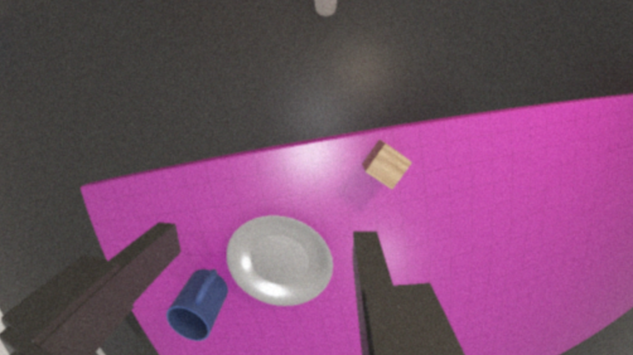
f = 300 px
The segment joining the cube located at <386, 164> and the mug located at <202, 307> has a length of 305 mm.
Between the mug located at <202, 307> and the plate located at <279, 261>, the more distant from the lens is the plate.
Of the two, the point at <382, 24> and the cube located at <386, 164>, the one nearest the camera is the cube located at <386, 164>.
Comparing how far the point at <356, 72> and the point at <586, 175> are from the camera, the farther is the point at <356, 72>.
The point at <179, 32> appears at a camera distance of 1189 mm.
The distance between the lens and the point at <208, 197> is 398 mm.
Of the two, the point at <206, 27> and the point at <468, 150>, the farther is the point at <206, 27>.
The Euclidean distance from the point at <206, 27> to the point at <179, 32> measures 142 mm.
